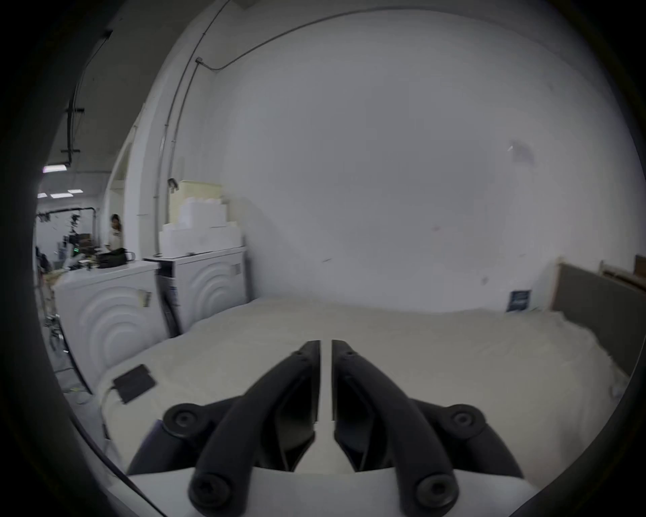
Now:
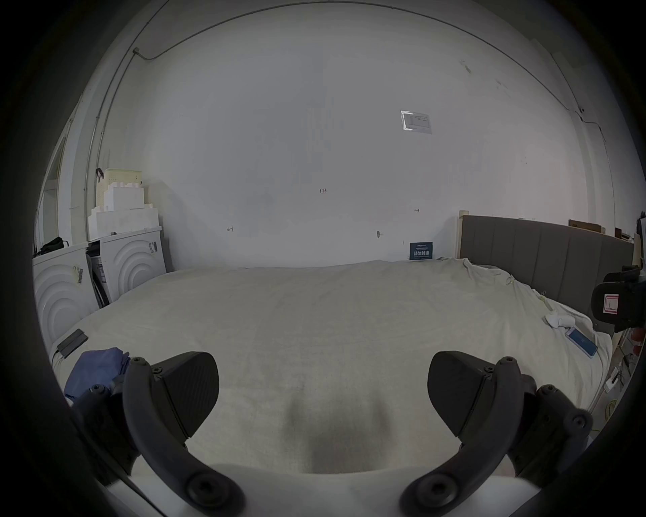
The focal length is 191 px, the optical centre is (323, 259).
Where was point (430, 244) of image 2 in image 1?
[528, 293]
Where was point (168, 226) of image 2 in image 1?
[252, 246]
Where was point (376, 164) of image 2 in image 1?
[487, 203]
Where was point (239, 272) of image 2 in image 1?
[338, 313]
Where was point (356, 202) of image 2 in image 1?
[467, 245]
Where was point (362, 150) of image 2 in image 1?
[474, 185]
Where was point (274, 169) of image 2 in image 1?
[381, 199]
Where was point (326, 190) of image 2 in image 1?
[438, 228]
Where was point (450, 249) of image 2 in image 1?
[545, 298]
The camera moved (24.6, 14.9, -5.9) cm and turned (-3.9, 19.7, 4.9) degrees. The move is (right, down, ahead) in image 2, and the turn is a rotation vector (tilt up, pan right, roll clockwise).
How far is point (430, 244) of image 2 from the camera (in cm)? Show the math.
Same point in image 1: (528, 293)
Lens distortion: too large to triangulate
Depth by eye ≈ 116.4 cm
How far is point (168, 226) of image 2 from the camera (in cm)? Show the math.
Same point in image 1: (252, 246)
Lens distortion: too large to triangulate
Depth by eye ≈ 118.3 cm
